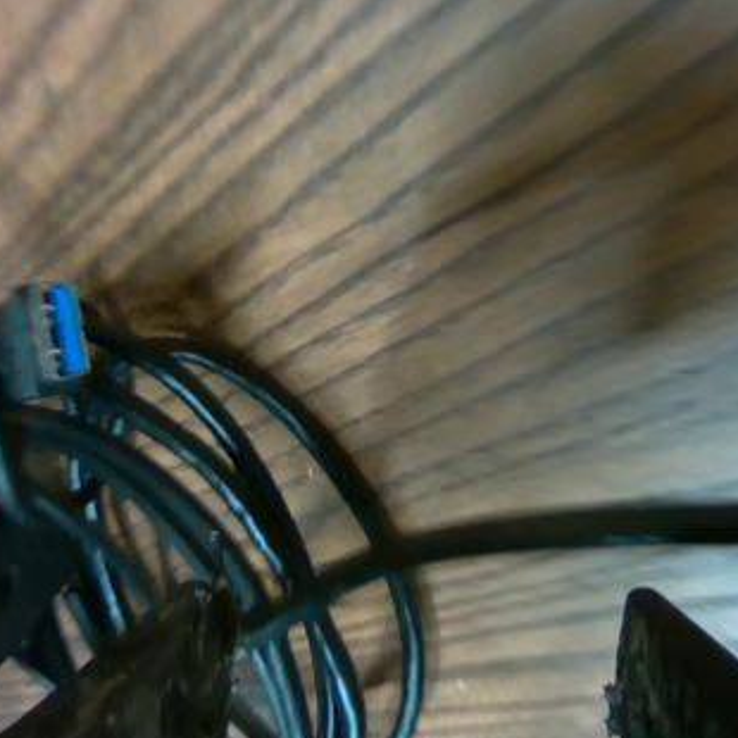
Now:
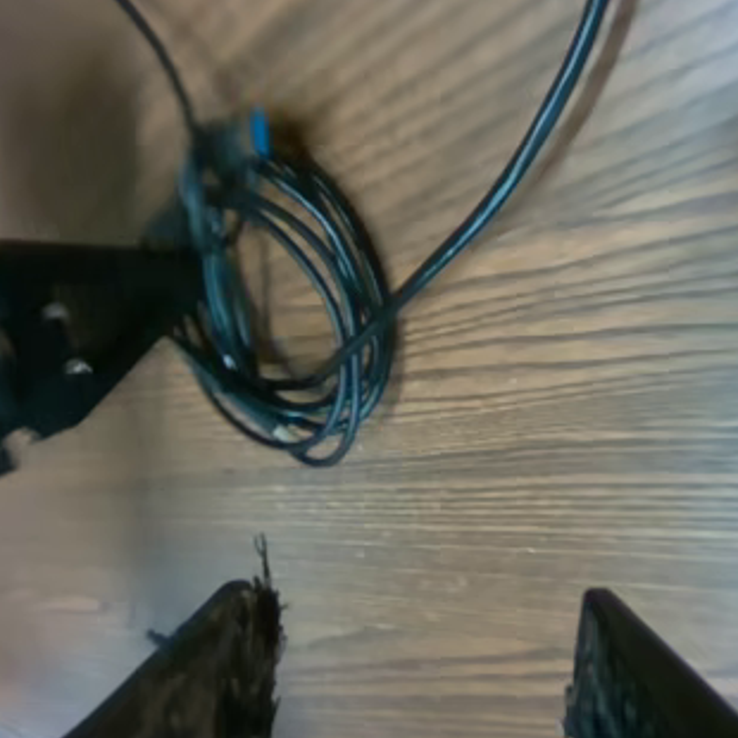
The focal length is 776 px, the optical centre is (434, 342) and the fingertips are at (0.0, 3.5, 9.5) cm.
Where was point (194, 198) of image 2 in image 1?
out of view
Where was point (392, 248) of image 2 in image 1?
[391, 472]
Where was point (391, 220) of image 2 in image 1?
[386, 425]
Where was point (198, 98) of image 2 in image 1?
out of view
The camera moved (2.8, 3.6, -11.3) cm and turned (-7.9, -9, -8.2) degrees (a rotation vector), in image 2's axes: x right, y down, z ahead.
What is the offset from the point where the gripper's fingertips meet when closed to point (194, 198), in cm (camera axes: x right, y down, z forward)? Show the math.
In image 1: out of view, so can't triangulate
Estimated depth ≈ 28.5 cm
Right of the camera = (x - centre x) · depth / focal length = (194 - 434) · 28.5 / 776 = -8.8 cm
Down from the camera = (y - centre y) · depth / focal length = (198 - 342) · 28.5 / 776 = -5.3 cm
From the fingertips = (right, down, depth) - fingertips = (-8.8, -5.3, 28.5) - (0.0, 3.5, 9.5) = (-8.8, -8.8, 19.0) cm
Between the fingers? no
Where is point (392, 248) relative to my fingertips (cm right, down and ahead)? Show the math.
In image 1: (391, 472)
Lens distortion: small
With the camera's turn undone = (391, 472) rotated by (7.9, 9, 8.2) degrees = (502, 365)
Parallax in y = 365 - 248 = 117 px
Pixels from centre = 365 - 342 = 23 px
Depth = (focal length · move down - pixels from centre · move ahead) / parallax = (776 · 3.6 - 23 · (-11.3)) / 117 = (2793.6 - (-259.9)) / 117 = 3053.5 / 117 = 26.1 cm
Right of the camera = (x - centre x) · depth / focal length = (392 - 434) · 26.1 / 776 = -1.4 cm
Down from the camera = (y - centre y) · depth / focal length = (248 - 342) · 26.1 / 776 = -3.2 cm
From the fingertips = (right, down, depth) - fingertips = (-1.4, -3.2, 26.1) - (0.0, 3.5, 9.5) = (-1.4, -6.7, 16.6) cm
Between the fingers? no
